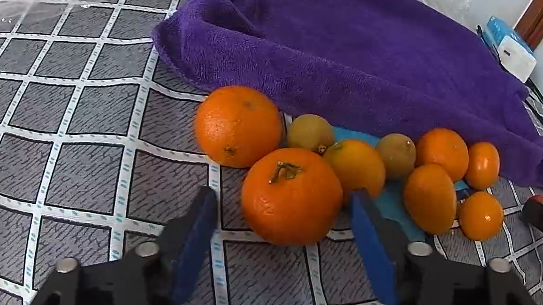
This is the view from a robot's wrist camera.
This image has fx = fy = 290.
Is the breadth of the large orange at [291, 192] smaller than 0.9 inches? No
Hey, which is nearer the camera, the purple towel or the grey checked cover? The grey checked cover
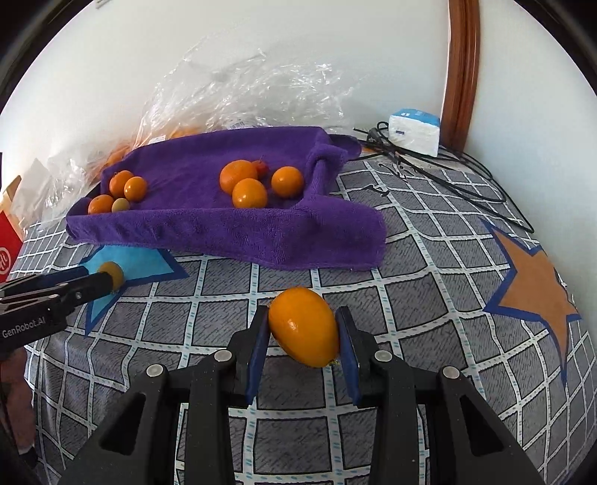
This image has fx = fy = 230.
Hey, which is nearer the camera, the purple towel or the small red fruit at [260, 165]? The purple towel
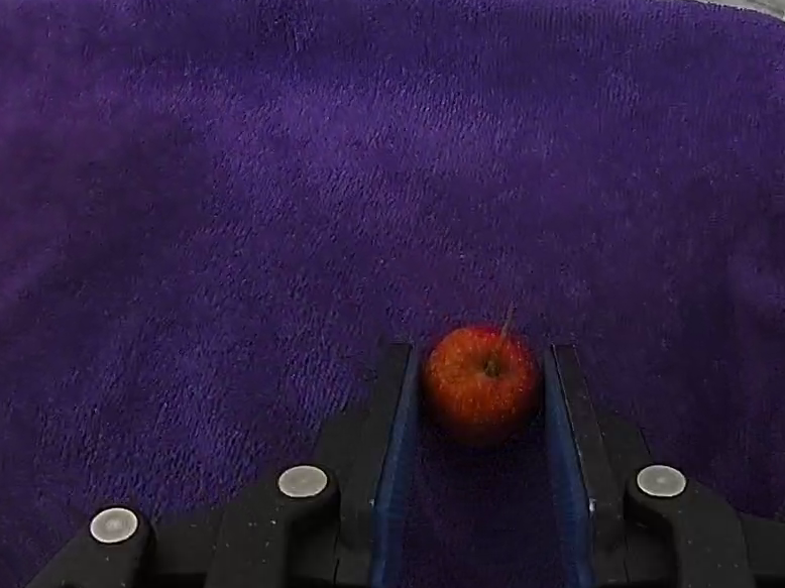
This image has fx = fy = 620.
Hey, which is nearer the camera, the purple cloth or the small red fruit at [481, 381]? The small red fruit
